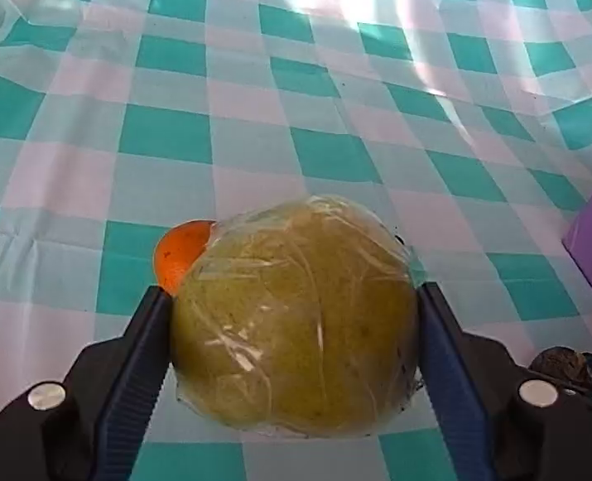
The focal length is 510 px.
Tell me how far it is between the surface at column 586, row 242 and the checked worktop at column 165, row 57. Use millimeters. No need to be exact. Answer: About 356 millimetres apart.
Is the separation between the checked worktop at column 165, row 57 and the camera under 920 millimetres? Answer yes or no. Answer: yes
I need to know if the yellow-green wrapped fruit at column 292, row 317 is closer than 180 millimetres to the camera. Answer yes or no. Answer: yes
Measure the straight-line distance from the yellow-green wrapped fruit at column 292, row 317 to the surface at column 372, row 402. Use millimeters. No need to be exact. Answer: Just about 27 millimetres.
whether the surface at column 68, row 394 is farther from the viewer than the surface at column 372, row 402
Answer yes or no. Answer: no
